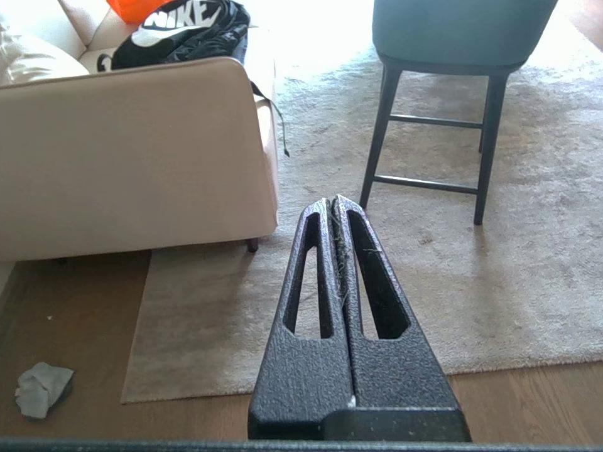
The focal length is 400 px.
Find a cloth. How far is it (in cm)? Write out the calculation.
Pixel: (41, 387)
Edges: (19, 377), (58, 398)
Apparent size = √((58 − 19)² + (398 − 377)²) = 44 px
True size ≈ 11.8 cm
Distance from the camera = focal length × true size / apparent size = 400 × 11.8 / 44 = 107.3 cm
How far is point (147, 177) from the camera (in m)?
0.958
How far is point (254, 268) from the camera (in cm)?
126.0
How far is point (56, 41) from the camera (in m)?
1.246
